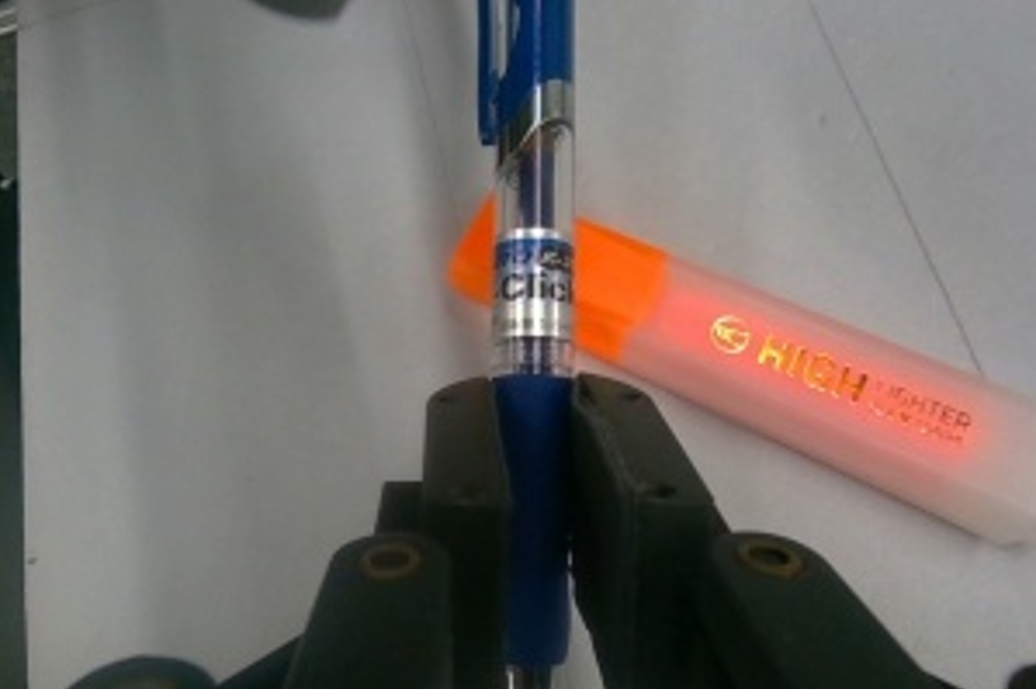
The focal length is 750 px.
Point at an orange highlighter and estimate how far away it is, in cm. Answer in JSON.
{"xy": [964, 448], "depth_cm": 12.6}
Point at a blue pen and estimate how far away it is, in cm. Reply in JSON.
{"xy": [524, 25], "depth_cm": 9.6}
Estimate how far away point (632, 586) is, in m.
0.069
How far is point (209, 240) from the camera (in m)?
0.179
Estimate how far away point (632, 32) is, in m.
0.178
